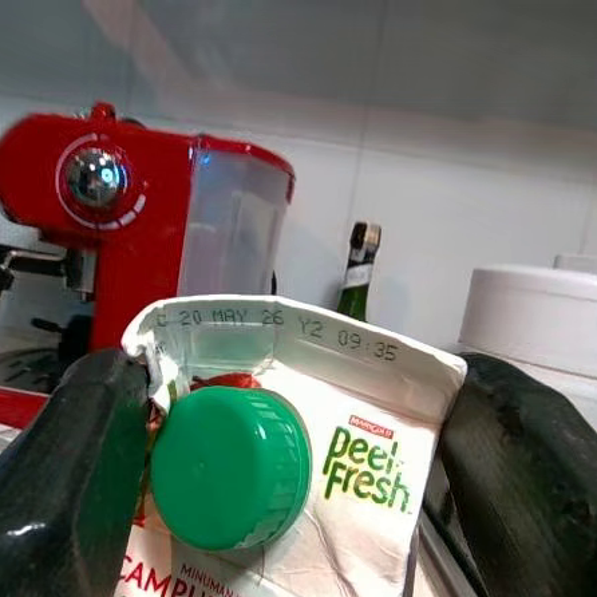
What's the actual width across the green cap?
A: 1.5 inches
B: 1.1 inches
B
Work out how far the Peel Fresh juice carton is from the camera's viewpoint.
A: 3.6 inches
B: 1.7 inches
A
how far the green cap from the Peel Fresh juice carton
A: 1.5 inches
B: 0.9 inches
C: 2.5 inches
B
